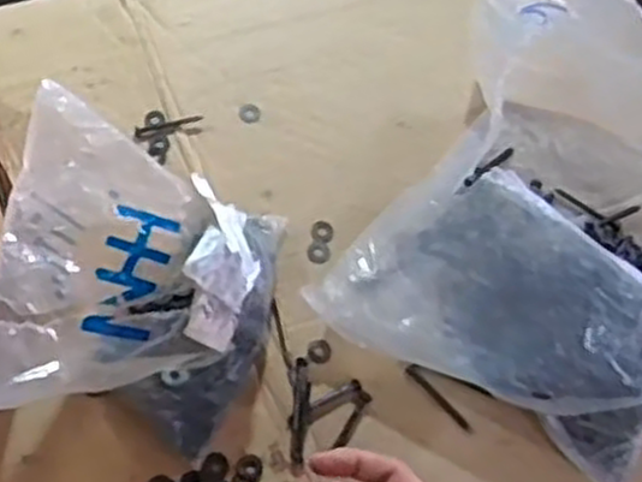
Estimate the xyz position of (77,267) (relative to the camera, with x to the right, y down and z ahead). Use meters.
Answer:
(-0.163, 0.018, 0.599)

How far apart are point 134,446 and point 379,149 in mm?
329

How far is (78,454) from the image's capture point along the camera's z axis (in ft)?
2.19

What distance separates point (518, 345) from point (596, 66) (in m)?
0.24

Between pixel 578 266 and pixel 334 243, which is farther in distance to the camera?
pixel 334 243

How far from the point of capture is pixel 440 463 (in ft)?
2.25

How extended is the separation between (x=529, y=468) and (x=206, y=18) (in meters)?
0.49

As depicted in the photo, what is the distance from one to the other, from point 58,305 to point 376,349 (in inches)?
9.57

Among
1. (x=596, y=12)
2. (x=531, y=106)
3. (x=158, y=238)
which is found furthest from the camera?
(x=531, y=106)

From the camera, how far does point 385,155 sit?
806 millimetres

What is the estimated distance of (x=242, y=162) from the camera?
794 mm

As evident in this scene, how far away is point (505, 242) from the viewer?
687 mm

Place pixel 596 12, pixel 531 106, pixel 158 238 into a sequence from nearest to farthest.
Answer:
pixel 158 238, pixel 596 12, pixel 531 106

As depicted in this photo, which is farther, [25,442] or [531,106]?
[531,106]

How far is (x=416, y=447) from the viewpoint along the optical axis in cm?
69.3

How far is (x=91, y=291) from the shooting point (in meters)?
0.61

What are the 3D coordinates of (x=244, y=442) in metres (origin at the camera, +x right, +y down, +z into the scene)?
(-0.058, 0.148, 0.684)

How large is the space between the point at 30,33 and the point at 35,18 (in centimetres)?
1.8

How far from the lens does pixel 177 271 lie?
630mm

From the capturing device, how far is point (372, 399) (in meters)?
0.70

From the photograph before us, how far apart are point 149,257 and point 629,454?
1.195ft

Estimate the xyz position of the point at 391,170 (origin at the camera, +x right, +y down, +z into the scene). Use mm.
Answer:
(59, -63, 797)
